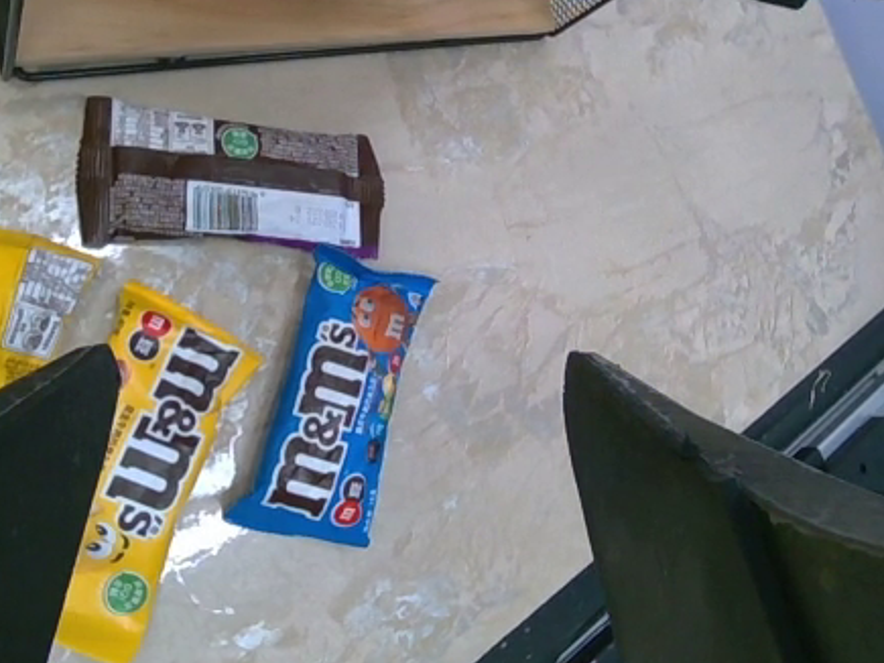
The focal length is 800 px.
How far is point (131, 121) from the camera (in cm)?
33.3
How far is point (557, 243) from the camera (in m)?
0.44
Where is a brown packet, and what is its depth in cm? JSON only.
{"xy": [161, 173], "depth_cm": 33.3}
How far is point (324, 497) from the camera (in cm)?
33.3
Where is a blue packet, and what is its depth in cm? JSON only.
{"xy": [320, 468], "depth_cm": 33.3}
